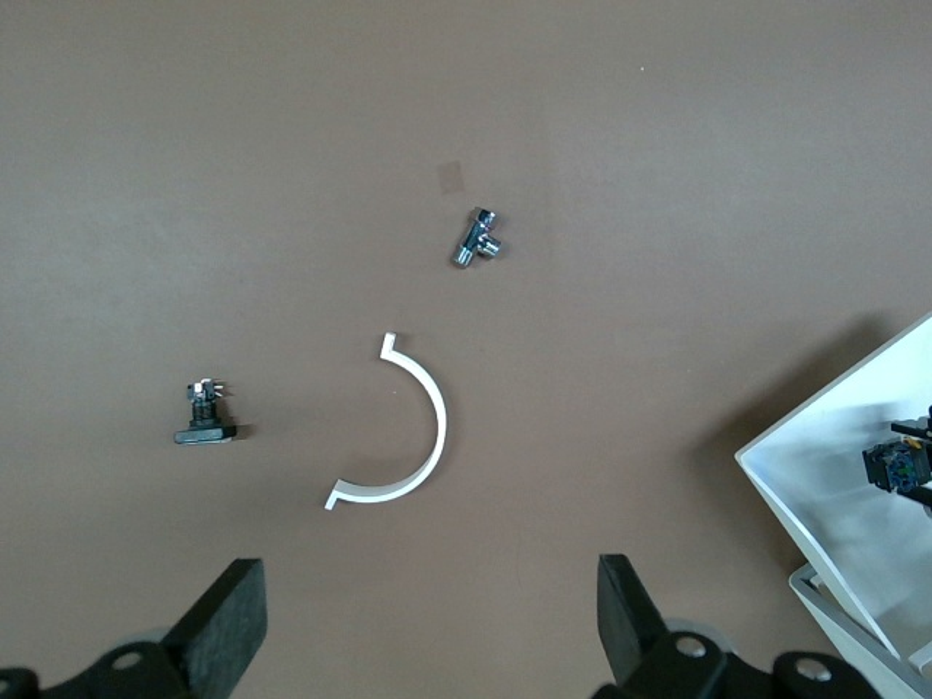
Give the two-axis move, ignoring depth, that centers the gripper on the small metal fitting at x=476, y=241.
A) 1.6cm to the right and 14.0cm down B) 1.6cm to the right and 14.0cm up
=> B) 1.6cm to the right and 14.0cm up
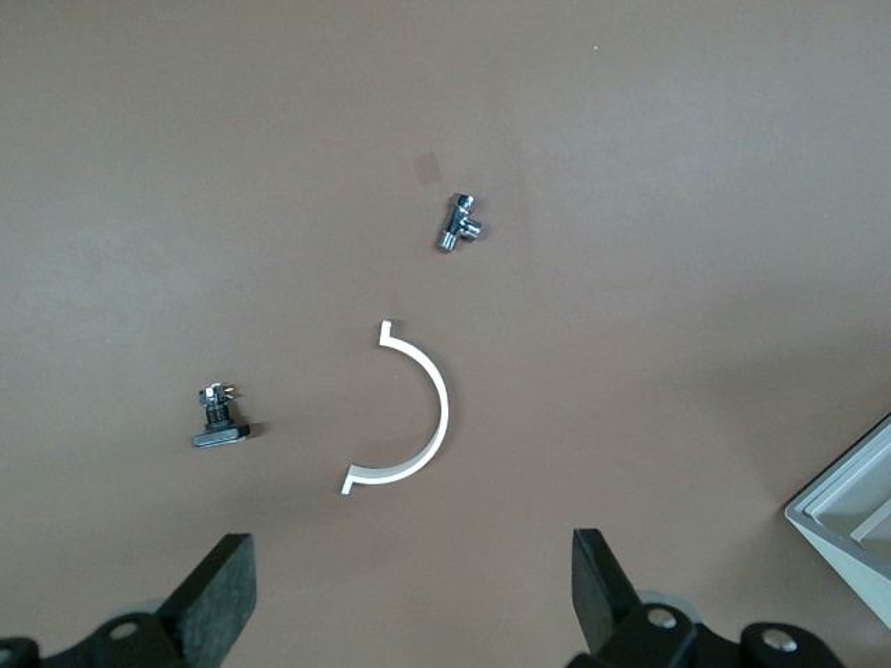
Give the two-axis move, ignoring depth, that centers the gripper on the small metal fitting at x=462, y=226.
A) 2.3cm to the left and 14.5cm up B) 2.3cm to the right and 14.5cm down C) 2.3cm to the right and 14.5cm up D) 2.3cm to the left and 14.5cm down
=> C) 2.3cm to the right and 14.5cm up
